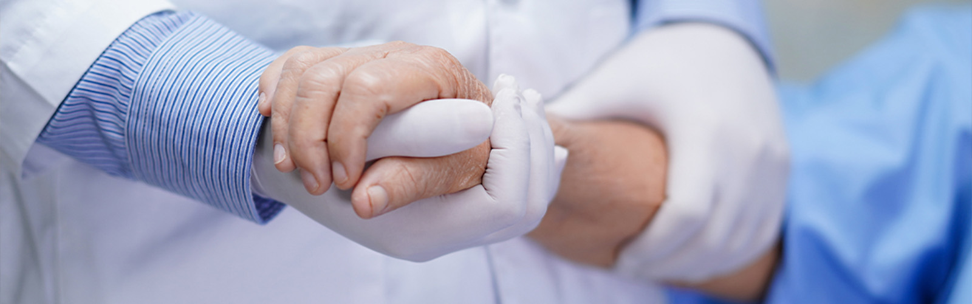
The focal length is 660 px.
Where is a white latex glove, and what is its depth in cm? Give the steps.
Location: (442, 213)
Endpoints: (256, 190), (565, 155)
Size in the image = √((565 - 256)² + (190 - 155)²) = 311 px
Physical size ≈ 14.0 cm
Distance = focal length · physical size / size in the image = 660 · 14.0 / 311 = 29.7 cm
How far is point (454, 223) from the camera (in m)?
0.294
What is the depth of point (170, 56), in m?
0.322
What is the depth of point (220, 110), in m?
0.301
